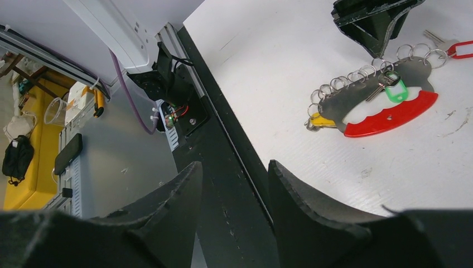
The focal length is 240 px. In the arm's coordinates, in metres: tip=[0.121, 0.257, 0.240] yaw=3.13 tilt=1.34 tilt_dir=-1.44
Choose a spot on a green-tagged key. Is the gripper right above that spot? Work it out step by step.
Green-tagged key: pixel (398, 92)
Spot straight below the gripper: (324, 207)
Offset right in the image: about 0.119 m
Offset up in the image: about 0.138 m
Image right, in the arm's axes = (cos(yaw), sin(yaw)) = (cos(3.13), sin(3.13)) = (-1.000, 0.012)
Image up, in the arm's axes = (-sin(yaw), cos(yaw)) = (-0.012, -1.000)
Move = offset right * image right + offset up * image up = 0.119 * (-1.000, 0.012) + 0.138 * (-0.012, -1.000) = (-0.121, -0.137) m
Target = tip + move = (0.121, 0.257) + (-0.121, -0.137) = (0.000, 0.120) m
Length of the move = sqrt((-0.121)^2 + (-0.137)^2) = 0.183 m
Lined up (within 0.02 m)? 0.183 >= 0.02, so no
